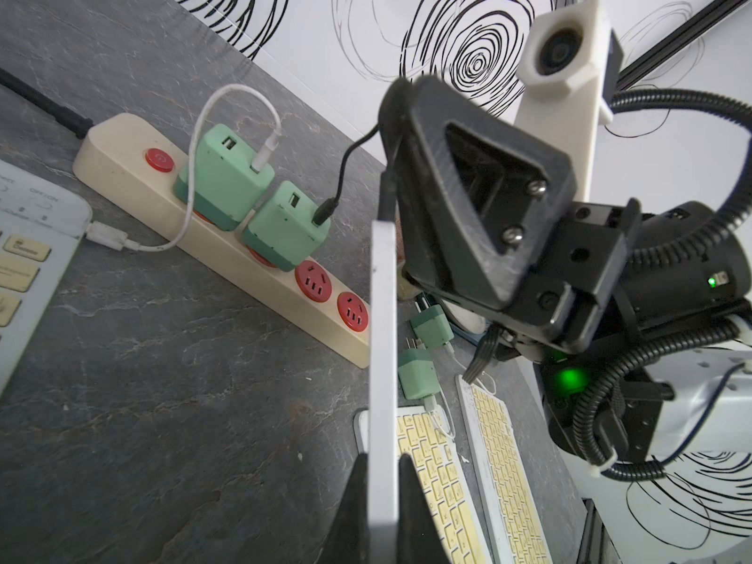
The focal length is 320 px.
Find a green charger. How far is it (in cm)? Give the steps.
Position in the image: (229, 189)
Edges: (197, 211), (248, 145)
Size in pixels = √((248 - 197)² + (211 - 145)²) = 83 px
True size ≈ 5.0 cm
Depth = focal length × true size / size in pixels = 320 × 5.0 / 83 = 19.3 cm
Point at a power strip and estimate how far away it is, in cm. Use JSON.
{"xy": [132, 173], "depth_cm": 18.2}
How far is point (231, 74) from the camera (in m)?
0.367
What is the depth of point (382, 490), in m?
0.066
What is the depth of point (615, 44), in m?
0.148
